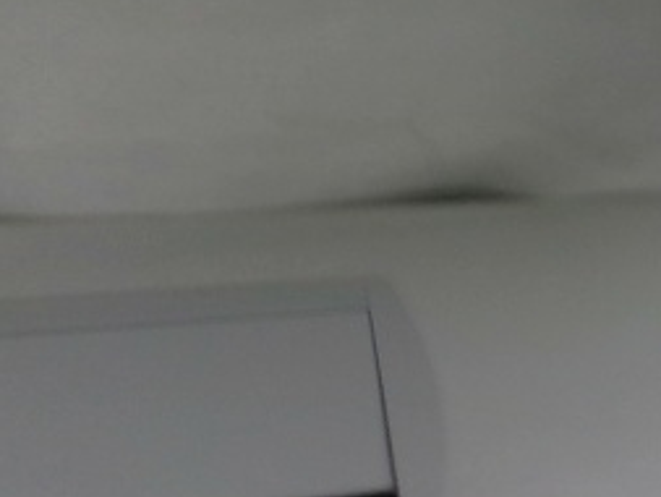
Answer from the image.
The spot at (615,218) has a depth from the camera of 54 centimetres.
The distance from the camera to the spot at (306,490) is 48 centimetres.
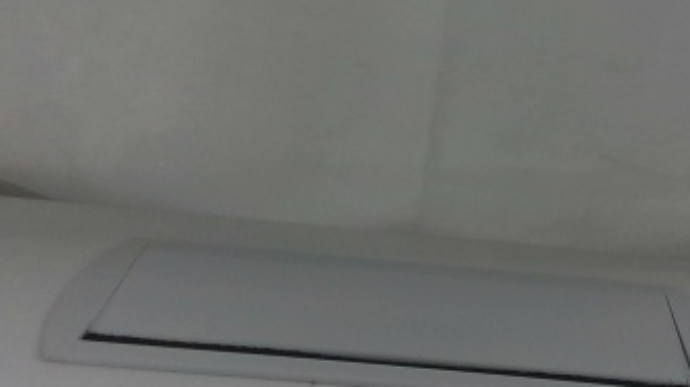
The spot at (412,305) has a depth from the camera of 49 centimetres.
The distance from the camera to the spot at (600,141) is 53 centimetres.
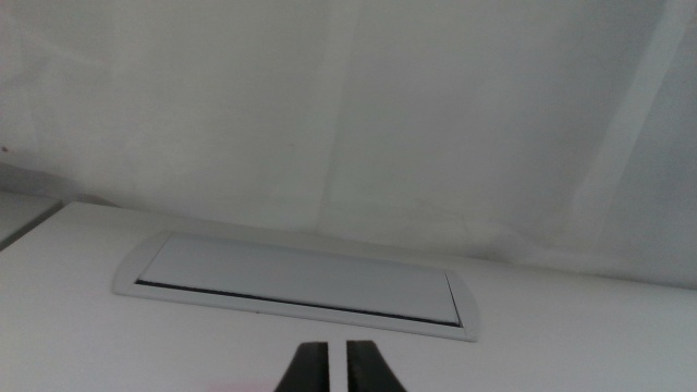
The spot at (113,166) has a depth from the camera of 55 centimetres.
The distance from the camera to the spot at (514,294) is 51 centimetres.
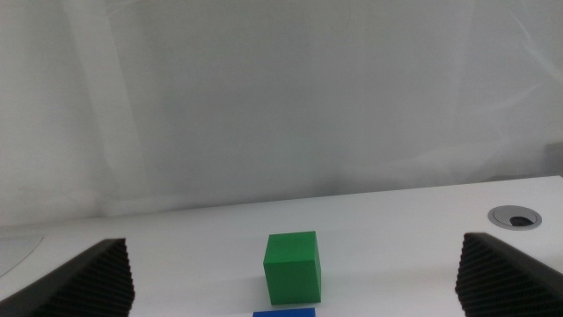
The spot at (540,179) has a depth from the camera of 57 centimetres.
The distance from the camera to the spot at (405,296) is 38 centimetres.
